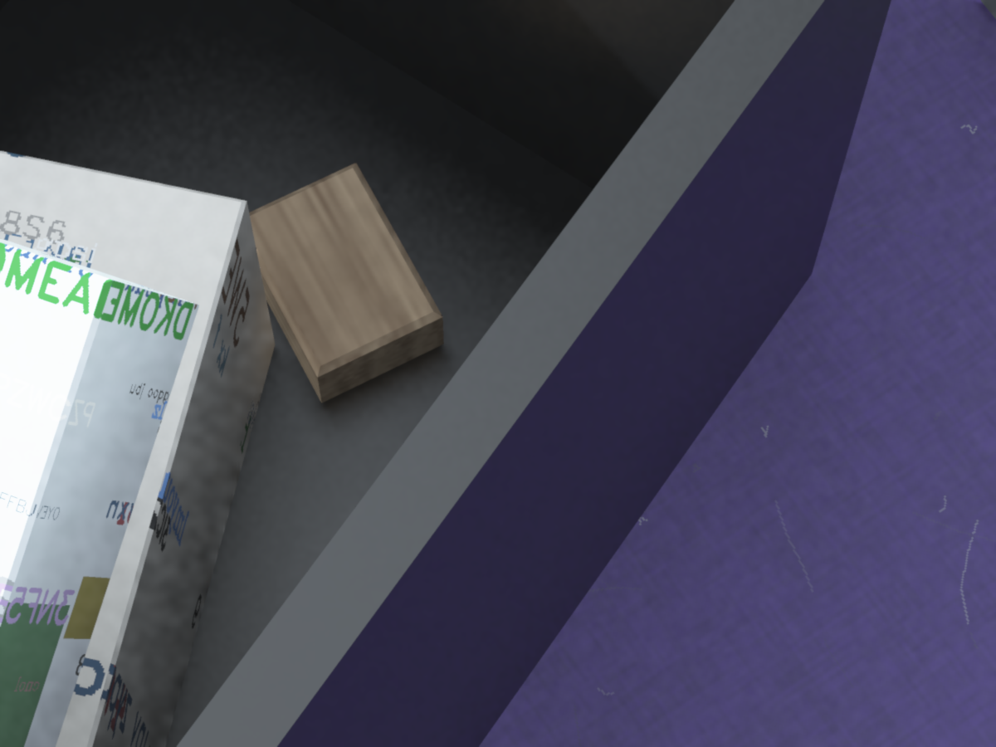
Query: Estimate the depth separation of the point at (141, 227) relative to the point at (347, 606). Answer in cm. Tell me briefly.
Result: by 12.4 centimetres
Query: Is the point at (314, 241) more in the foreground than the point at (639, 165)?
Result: No.
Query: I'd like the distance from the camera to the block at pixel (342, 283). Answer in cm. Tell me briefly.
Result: About 55.4 centimetres.
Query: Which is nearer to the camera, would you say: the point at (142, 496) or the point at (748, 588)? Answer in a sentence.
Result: The point at (142, 496) sits closer.
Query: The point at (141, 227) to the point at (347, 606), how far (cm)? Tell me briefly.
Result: Close to 14.6 centimetres.
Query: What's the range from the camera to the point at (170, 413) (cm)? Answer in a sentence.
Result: The point at (170, 413) sits about 48.3 centimetres away.
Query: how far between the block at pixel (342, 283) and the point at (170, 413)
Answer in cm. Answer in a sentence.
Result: I get 8.1 centimetres.
